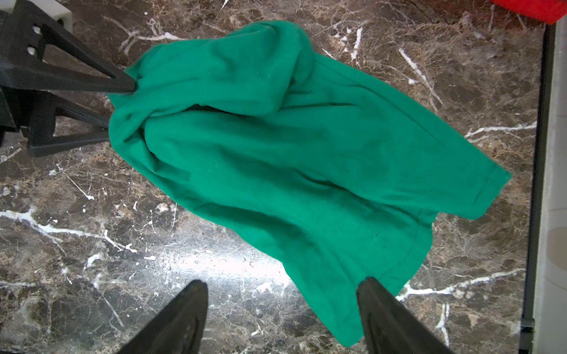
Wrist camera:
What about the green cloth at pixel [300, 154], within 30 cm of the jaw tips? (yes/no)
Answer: Yes
